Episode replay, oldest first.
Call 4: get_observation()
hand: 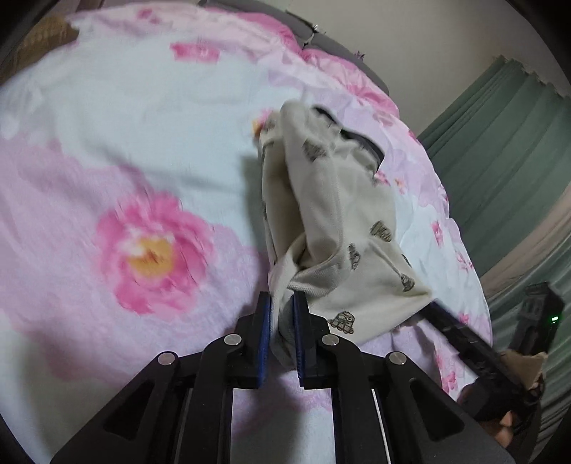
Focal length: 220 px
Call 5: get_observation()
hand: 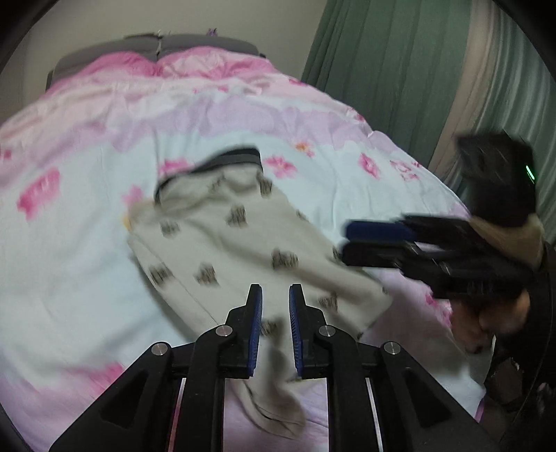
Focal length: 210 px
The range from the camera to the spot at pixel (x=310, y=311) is 94 mm.
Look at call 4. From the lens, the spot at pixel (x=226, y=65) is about 200 mm away.
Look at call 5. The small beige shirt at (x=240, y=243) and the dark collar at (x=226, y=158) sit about 103 mm from each other.
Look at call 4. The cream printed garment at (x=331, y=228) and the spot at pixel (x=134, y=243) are 114 mm apart.
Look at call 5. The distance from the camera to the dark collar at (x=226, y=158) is 218 mm.
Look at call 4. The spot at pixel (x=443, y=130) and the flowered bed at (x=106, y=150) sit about 2590 mm from each other.
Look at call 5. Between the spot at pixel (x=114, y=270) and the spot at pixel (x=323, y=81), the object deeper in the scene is the spot at pixel (x=323, y=81).
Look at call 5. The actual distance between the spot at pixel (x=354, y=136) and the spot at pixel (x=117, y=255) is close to 560 mm.
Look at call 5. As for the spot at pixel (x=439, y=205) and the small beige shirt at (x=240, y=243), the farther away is the spot at pixel (x=439, y=205).
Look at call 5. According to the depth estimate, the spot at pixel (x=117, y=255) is 156 mm from the camera.
